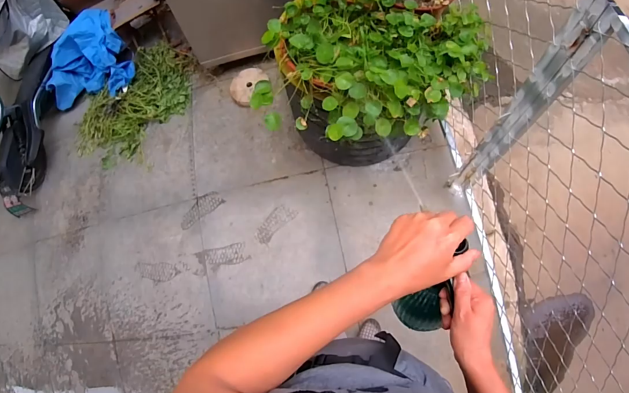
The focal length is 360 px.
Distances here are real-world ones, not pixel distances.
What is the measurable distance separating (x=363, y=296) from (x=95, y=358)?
5.772 feet

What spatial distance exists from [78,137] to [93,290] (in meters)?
0.90

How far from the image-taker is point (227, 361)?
1.092ft

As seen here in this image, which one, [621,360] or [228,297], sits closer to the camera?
[621,360]

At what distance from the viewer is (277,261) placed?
59.10 inches

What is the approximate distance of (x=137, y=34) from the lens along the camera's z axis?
5.906 ft

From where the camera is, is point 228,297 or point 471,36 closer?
point 471,36

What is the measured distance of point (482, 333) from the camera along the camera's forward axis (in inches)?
14.93

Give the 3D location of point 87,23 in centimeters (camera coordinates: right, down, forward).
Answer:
(-137.4, -100.7, 159.9)

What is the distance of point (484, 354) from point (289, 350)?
0.790 ft

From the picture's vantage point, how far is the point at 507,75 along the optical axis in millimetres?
1749

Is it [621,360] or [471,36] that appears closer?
[621,360]

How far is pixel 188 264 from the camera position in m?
1.51

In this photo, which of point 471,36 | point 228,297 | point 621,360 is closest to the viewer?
point 621,360

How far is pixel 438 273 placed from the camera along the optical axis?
360mm

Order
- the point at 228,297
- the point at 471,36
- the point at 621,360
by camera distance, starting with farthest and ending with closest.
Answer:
the point at 228,297 > the point at 471,36 > the point at 621,360

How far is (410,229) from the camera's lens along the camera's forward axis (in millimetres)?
375

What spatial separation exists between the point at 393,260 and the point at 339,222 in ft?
3.73

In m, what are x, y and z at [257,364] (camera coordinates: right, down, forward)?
(-0.061, 0.169, 0.330)

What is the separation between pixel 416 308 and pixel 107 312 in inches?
62.07

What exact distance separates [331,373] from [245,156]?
1.32 m

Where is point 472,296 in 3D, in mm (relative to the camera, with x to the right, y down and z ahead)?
(199, 128, 408)

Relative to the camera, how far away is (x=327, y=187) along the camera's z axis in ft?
5.13
